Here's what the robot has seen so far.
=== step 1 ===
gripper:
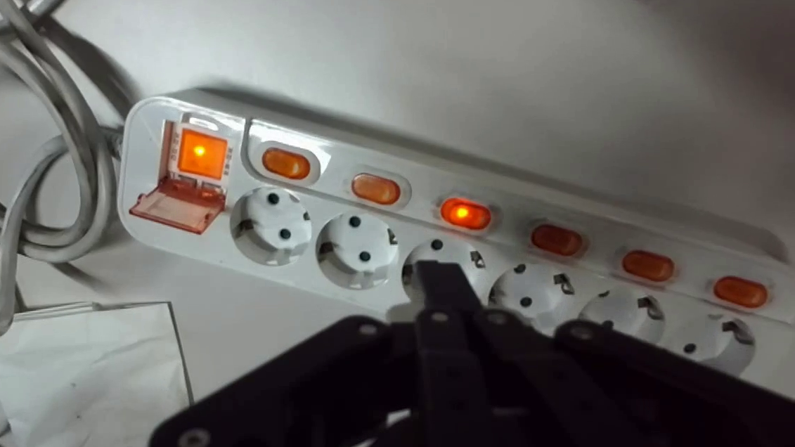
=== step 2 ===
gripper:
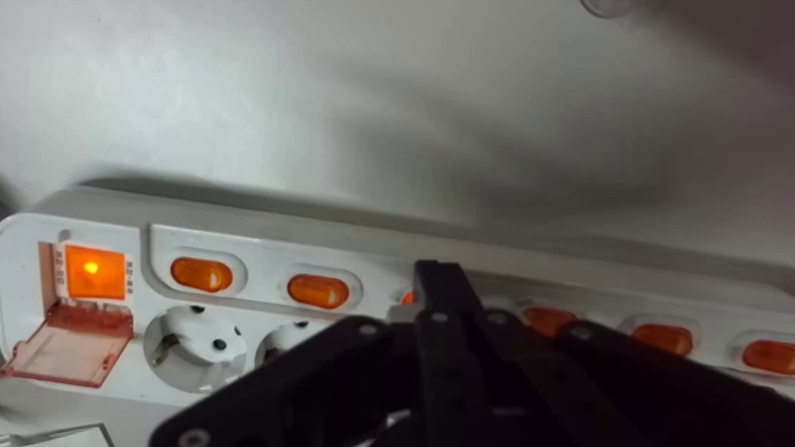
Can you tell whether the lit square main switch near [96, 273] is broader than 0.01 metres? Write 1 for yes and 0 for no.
1
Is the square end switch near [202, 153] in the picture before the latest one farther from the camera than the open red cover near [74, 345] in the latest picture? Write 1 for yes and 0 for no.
1
